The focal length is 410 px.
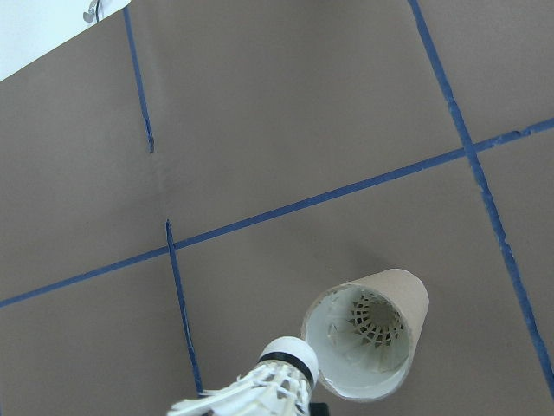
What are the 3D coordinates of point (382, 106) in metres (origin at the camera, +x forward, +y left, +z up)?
(0.479, -0.124, 0.129)

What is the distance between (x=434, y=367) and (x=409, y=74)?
0.326m

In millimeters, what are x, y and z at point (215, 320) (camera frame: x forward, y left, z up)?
(536, 80, -137)

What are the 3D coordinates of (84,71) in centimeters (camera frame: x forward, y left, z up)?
(67.0, 31.7, 23.8)

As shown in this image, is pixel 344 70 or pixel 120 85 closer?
pixel 344 70

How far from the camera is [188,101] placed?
0.586m

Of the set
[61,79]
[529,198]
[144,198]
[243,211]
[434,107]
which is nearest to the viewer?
[529,198]

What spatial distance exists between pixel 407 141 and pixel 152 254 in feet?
1.229

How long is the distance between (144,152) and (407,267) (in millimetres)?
405

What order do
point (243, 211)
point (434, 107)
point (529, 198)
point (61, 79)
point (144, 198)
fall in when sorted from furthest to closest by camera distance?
point (61, 79)
point (144, 198)
point (243, 211)
point (434, 107)
point (529, 198)

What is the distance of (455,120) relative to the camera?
447mm

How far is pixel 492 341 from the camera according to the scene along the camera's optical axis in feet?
1.356

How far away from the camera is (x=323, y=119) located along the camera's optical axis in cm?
50.6

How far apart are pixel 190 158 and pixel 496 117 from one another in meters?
0.384

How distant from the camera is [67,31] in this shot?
81.6 cm

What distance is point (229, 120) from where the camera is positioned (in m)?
0.556

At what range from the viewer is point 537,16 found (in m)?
0.426

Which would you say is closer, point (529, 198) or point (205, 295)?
point (529, 198)

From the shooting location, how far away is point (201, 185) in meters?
0.564

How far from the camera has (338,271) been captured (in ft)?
1.576

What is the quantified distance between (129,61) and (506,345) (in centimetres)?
63.3

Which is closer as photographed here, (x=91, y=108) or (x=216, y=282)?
(x=216, y=282)

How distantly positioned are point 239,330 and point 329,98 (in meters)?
0.314
